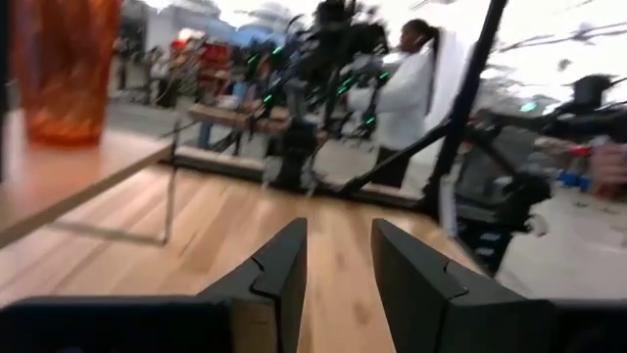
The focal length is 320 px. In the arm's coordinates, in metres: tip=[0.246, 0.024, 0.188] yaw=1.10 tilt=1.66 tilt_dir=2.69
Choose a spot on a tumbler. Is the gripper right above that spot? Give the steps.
Tumbler: at (63, 68)
Where the gripper would land: below the picture
Error right in the picture ~ -0.248 m
Error up in the picture ~ 0.197 m
Picture right, in the arm's axes = (cos(yaw), sin(yaw)) = (cos(1.10), sin(1.10)) = (0.454, 0.891)
Picture up, in the arm's axes = (-sin(yaw), cos(yaw)) = (-0.891, 0.454)
Move = error right * picture right + error up * picture up = -0.248 * (0.454, 0.891) + 0.197 * (-0.891, 0.454) = (-0.288, -0.132) m
Goal = tip + move = (0.246, 0.024) + (-0.288, -0.132) = (-0.042, -0.108) m
Distance to move = sqrt((-0.288)**2 + (-0.132)**2) = 0.317 m
Lined up (within 0.02 m)? 0.317 >= 0.02, so no
